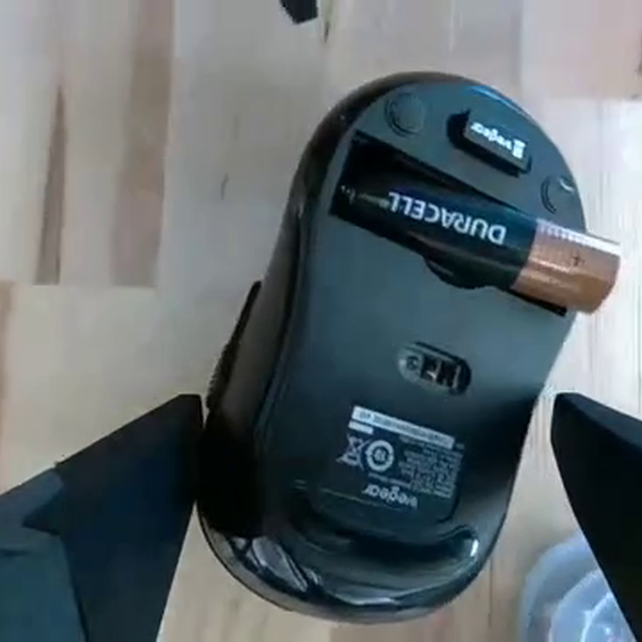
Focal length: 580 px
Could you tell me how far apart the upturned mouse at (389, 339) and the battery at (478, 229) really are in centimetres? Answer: 2.4
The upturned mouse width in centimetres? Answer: 5.3
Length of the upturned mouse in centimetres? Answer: 9.5
